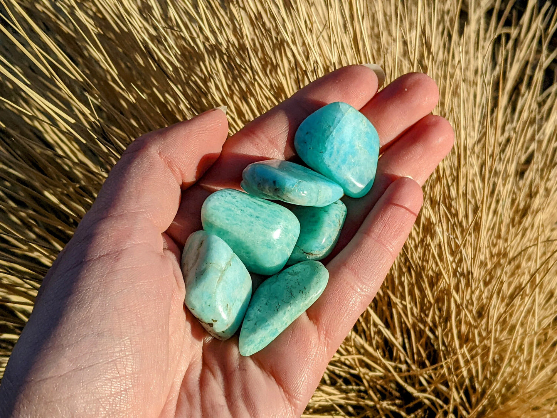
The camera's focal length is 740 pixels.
(1) Please tell me the depth of the blue-green polished stone seen at column 215, row 284 as seen from the camera. (in cm)
Solution: 18.5 cm.
(2) Could you check if point column 384, row 118 is closer to the camera than 10 cm?
Solution: Nope.
(3) So how far away from us is point column 201, row 145 in this picture? (in cm)
Solution: 20.4 cm.
(4) How far apart, point to point, are the blue-green polished stone seen at column 215, row 284 and point column 384, row 118? (in cm)
Solution: 8.0 cm.
